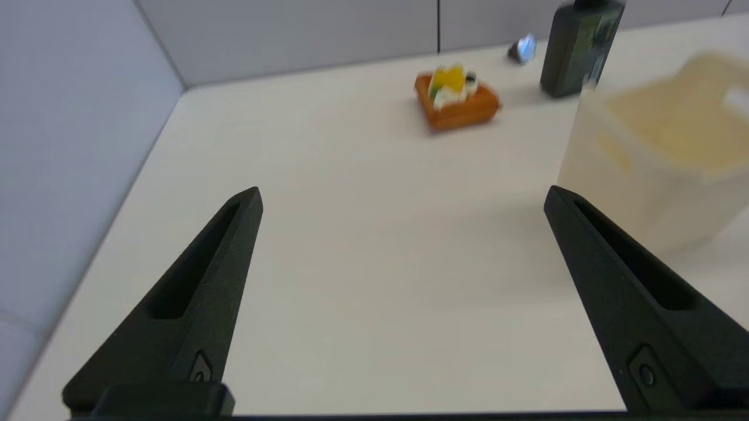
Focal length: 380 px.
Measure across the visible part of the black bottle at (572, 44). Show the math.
Actual span ≈ 6.9 cm
Edge pixels: (549, 37), (607, 56)
Apparent span = √((607 − 549)² + (56 − 37)²) = 61 px
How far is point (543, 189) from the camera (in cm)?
37.0
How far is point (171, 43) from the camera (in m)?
0.547
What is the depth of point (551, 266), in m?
0.313
